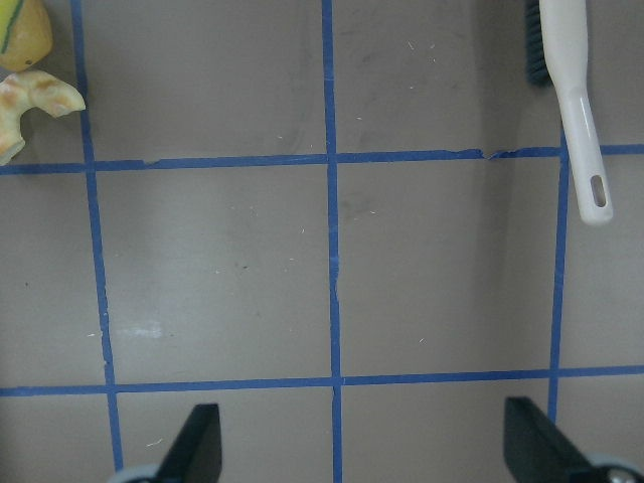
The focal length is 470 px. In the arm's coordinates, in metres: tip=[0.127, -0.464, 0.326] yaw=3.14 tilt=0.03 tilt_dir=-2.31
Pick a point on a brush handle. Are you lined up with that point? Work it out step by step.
Brush handle: at (565, 27)
Spot straight below the gripper: (332, 272)
Error right in the picture ≈ 0.208 m
Error up in the picture ≈ 0.220 m
Picture right, in the arm's axes = (cos(yaw), sin(yaw)) = (cos(3.14), sin(3.14)) = (-1.000, 0.002)
Picture up, in the arm's axes = (-sin(yaw), cos(yaw)) = (-0.002, -1.000)
Move = error right · picture right + error up · picture up = 0.208 · (-1.000, 0.002) + 0.220 · (-0.002, -1.000) = (-0.208, -0.220) m
New position = tip + move = (0.127, -0.464) + (-0.208, -0.220) = (-0.081, -0.684) m
Length of the move = √((-0.208)² + (-0.220)²) = 0.303 m
Lined up (within 0.02 m)? 0.303 ≥ 0.02, so no
